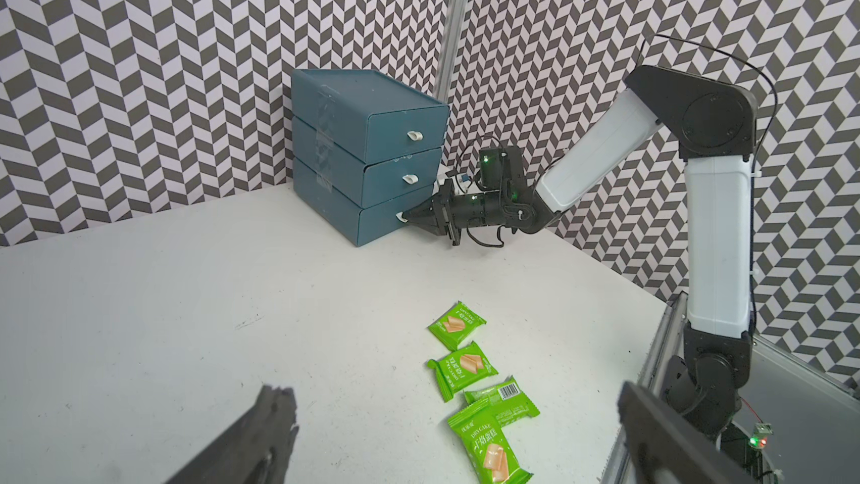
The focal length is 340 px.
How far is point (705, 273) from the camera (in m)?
0.369
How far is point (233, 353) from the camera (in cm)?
39.5
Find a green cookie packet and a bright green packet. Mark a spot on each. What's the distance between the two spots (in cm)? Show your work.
Green cookie packet: at (456, 325), depth ≈ 49.0 cm
Bright green packet: at (459, 369), depth ≈ 43.2 cm
Difference in the image plane ≈ 3.2 cm
Depth difference = 49.0 − 43.2 = 5.8 cm
Straight-line distance = √(difference in the image plane² + depth difference²) = √(3.2² + 5.8²) = 6.6 cm
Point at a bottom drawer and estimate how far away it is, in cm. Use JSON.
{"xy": [362, 224], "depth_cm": 57.4}
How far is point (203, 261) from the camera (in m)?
0.494
